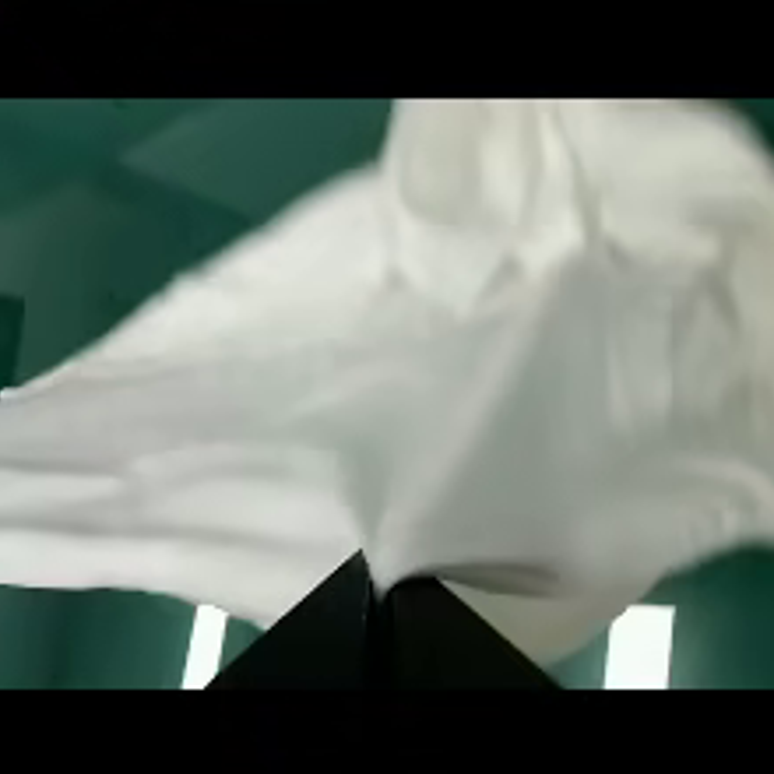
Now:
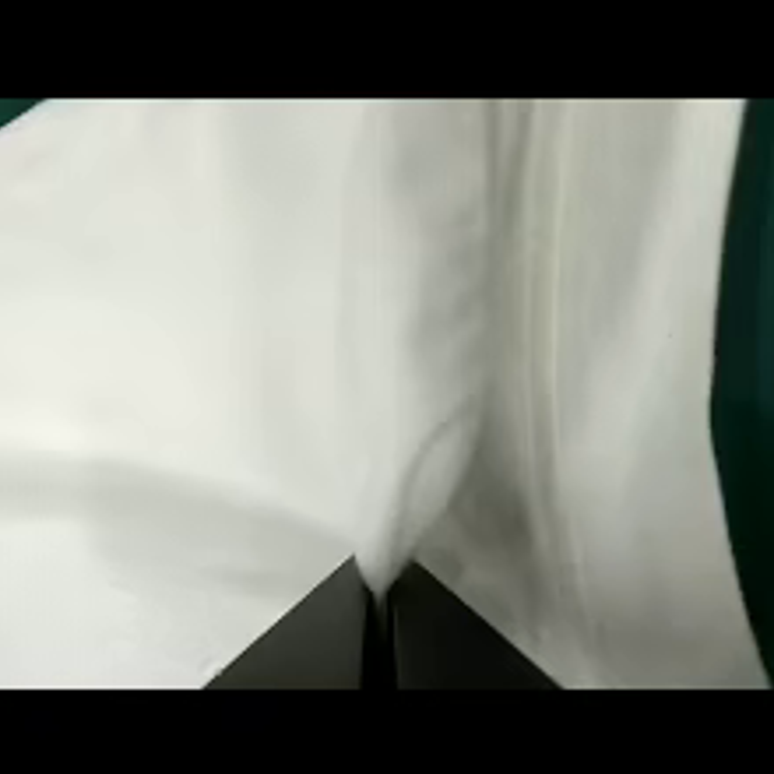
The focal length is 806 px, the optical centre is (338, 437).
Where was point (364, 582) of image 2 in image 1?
on the gripper
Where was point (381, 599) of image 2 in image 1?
on the gripper
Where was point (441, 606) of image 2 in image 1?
on the gripper
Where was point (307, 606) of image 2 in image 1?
on the gripper
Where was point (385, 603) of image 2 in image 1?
on the gripper
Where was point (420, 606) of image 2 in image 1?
on the gripper
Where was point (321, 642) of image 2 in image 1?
on the gripper
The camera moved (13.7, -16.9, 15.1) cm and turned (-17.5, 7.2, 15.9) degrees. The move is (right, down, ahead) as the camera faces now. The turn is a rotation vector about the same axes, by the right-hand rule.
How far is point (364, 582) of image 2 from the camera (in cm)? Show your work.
In image 1: it moves with the camera, so can't triangulate
Depth ≈ 14.6 cm
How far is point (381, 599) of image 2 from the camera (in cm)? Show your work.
In image 1: it moves with the camera, so can't triangulate
Depth ≈ 14.7 cm
